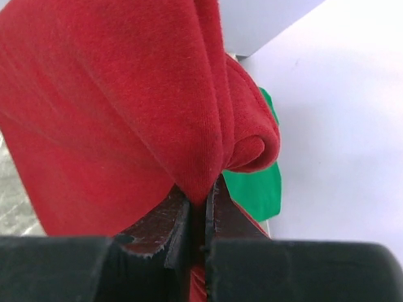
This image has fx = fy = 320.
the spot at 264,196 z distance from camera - 433 millimetres.
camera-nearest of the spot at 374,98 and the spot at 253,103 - The spot at 253,103.
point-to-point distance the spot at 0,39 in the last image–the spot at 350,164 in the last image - 409 millimetres.
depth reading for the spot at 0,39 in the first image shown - 170 millimetres.
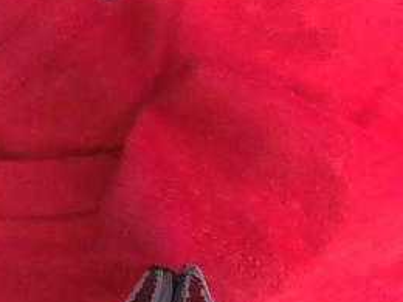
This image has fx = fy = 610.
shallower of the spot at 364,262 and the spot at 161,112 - The spot at 161,112.
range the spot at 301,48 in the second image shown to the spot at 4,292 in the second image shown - 117 millimetres.
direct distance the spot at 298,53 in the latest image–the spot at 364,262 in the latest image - 76 millimetres.
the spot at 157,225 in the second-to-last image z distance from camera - 84 millimetres.
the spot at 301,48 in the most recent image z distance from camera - 189 millimetres.
